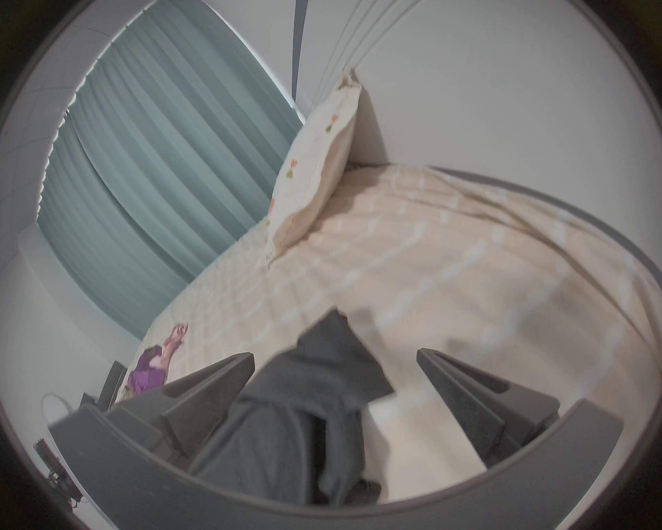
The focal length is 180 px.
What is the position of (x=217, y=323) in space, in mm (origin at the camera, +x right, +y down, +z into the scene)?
(-255, 130, 352)

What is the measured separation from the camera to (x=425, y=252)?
0.623 feet

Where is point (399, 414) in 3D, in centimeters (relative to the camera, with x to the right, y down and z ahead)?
(4.8, 10.4, 9.7)

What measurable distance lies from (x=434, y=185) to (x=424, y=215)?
0.204 ft

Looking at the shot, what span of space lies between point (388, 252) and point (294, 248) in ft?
0.710

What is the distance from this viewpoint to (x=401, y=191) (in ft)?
0.982

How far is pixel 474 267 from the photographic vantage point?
142 mm

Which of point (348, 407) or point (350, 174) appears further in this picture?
point (350, 174)

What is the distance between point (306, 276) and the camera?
27.8 centimetres

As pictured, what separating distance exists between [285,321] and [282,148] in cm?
129.2

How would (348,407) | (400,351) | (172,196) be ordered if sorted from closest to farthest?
(348,407)
(400,351)
(172,196)

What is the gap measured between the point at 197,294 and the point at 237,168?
92.3 cm

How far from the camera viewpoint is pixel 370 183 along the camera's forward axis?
400mm

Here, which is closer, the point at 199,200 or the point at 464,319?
the point at 464,319

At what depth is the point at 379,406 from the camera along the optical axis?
108mm

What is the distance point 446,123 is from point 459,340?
0.248m

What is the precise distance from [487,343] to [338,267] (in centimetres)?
19.6

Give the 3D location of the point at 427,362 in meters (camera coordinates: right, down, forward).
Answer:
(0.050, 0.050, 0.079)

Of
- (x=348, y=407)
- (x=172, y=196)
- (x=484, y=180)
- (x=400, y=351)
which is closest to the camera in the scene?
(x=348, y=407)

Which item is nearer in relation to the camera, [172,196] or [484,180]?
[484,180]

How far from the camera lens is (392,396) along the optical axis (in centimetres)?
10.9

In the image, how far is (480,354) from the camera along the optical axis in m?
0.094

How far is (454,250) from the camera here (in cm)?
16.7
